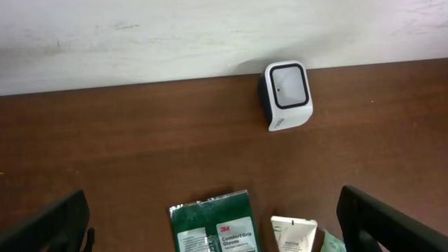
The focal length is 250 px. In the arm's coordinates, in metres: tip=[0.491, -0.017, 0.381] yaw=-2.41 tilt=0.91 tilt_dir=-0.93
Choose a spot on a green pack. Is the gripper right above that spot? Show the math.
Green pack: at (212, 223)
Where the gripper would land: (186, 225)
Gap right in the picture ≈ 0.046 m
Gap up in the picture ≈ 0.005 m
Picture right, in the arm's axes = (cos(yaw), sin(yaw)) = (cos(-2.41), sin(-2.41)) = (-0.744, -0.668)
Picture up, in the arm's axes = (-sin(yaw), cos(yaw)) = (0.668, -0.744)
Move = gap right · picture right + gap up · picture up = 0.046 · (-0.744, -0.668) + 0.005 · (0.668, -0.744) = (-0.031, -0.034) m
Target = tip + move = (0.491, -0.017) + (-0.031, -0.034) = (0.460, -0.051) m
Distance to move = √((-0.031)² + (-0.034)²) = 0.046 m
Lined up (within 0.02 m)? 0.046 ≥ 0.02, so no
